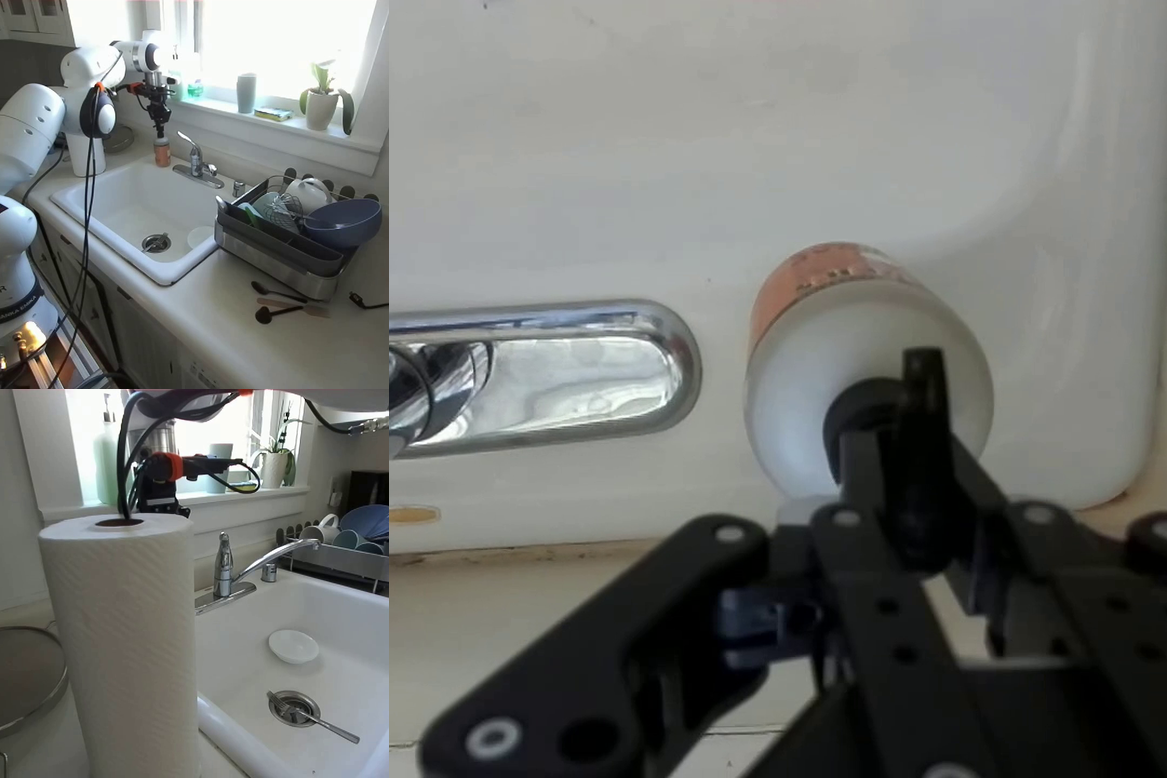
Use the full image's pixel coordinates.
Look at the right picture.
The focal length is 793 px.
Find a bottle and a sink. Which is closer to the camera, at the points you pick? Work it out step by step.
Bottle: pixel (849, 345), depth: about 19.0 cm
Sink: pixel (579, 162), depth: about 48.6 cm
Comparison: 19.0 < 48.6
Closer to the camera: bottle
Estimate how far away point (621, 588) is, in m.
0.108
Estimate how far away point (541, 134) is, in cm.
48.4
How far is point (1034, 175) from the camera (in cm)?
30.7
